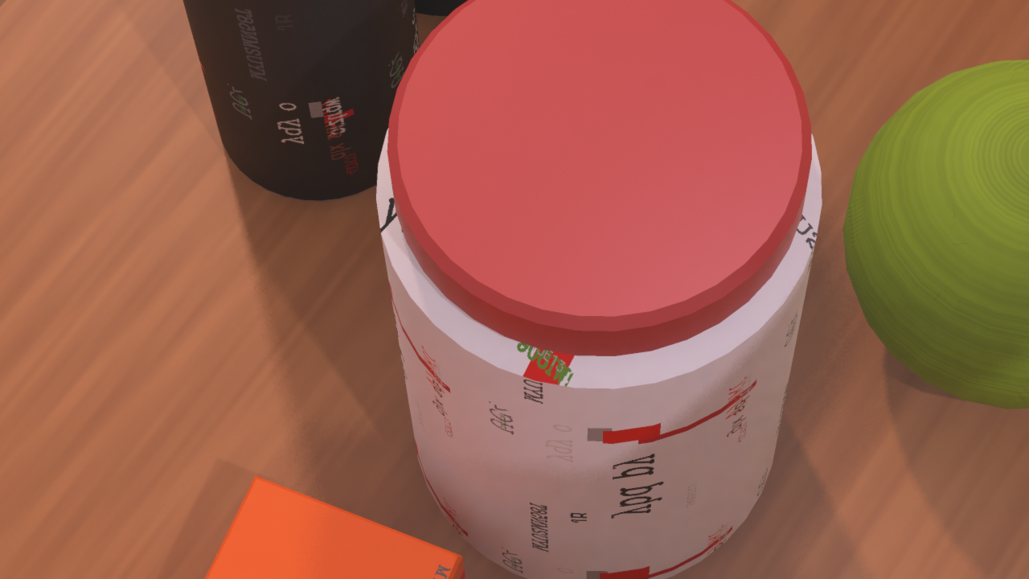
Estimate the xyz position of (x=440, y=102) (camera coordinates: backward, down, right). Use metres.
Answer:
(-0.450, -0.035, -0.014)

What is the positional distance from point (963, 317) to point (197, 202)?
0.197 meters

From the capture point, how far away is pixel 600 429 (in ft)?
1.522

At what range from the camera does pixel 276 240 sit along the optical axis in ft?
1.967

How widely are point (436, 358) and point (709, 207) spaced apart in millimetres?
65

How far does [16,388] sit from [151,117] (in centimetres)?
8.0

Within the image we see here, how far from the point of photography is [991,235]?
0.518 metres

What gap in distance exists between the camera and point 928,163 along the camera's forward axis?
1.732 feet

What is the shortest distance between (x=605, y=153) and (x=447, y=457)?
10.0 centimetres

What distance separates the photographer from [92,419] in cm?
58.0

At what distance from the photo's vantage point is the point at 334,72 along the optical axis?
54.6cm

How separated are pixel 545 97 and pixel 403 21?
0.368 feet

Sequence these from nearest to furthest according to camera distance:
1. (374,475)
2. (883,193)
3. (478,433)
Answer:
(478,433) < (883,193) < (374,475)

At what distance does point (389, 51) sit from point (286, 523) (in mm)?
112

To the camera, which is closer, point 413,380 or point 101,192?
point 413,380

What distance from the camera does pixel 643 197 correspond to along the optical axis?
0.441 m

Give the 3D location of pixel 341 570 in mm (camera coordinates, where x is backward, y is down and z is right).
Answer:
(-519, 61, -37)

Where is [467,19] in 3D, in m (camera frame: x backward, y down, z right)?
(-0.458, -0.051, -0.009)

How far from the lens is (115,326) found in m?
0.590

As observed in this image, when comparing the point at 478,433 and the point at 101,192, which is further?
the point at 101,192

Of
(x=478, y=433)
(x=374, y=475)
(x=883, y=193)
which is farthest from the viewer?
(x=374, y=475)

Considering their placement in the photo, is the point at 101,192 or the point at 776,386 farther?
the point at 101,192

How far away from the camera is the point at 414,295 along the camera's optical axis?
45.5 cm
